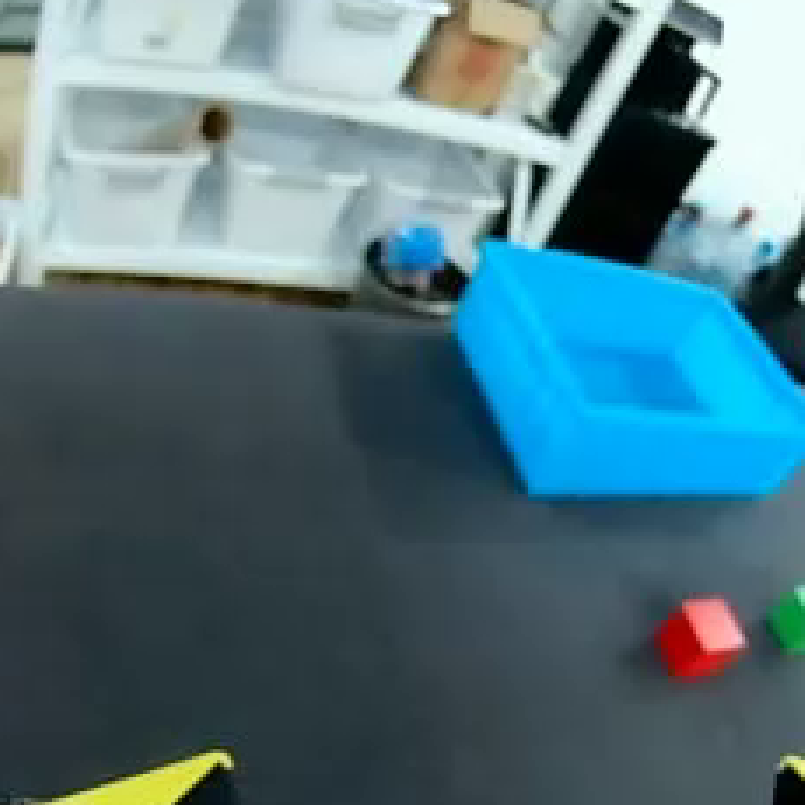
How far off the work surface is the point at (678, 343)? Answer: Its height is 1.8 cm.
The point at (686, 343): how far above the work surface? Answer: Its height is 2.2 cm.
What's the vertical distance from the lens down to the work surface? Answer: The camera is at 27.4 cm.
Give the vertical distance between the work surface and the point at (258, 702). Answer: Its height is 0.0 cm.
